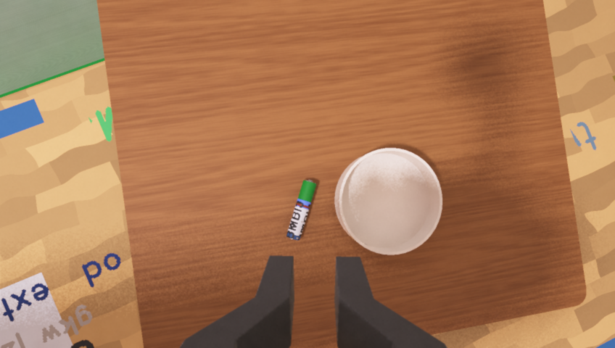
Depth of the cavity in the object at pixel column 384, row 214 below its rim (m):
0.016 m
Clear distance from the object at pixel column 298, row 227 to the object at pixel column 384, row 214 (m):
0.016 m
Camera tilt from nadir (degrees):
7 degrees
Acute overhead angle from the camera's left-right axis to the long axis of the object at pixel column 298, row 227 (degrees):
73 degrees
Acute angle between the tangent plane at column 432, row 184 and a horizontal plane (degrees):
88 degrees
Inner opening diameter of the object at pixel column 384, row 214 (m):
0.073 m
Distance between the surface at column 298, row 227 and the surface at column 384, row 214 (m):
0.067 m
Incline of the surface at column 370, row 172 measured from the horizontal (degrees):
0 degrees
